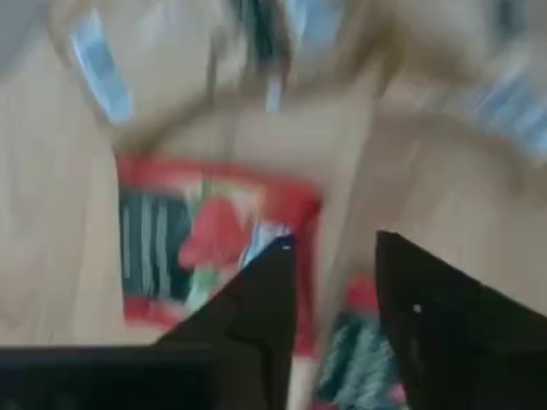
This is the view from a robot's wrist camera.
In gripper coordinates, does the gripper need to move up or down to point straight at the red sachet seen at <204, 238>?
Down.
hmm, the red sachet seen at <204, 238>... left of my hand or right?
Left.
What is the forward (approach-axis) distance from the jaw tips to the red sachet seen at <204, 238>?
1.7 in.
